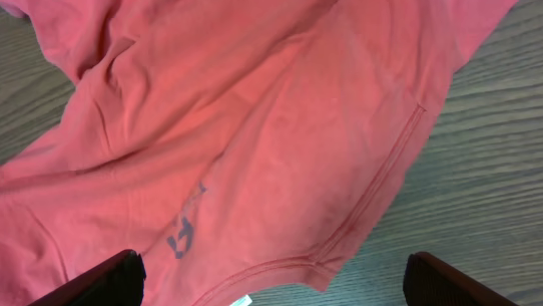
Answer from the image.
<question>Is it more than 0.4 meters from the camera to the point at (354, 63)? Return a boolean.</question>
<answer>False</answer>
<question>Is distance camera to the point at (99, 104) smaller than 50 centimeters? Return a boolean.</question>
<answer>True</answer>
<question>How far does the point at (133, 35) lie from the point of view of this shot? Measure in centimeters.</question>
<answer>It's roughly 30.8 centimeters from the lens.</answer>
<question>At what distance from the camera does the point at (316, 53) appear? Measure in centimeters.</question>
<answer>That's 27.8 centimeters.</answer>
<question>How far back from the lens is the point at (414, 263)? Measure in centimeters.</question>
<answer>The depth is 9.1 centimeters.</answer>
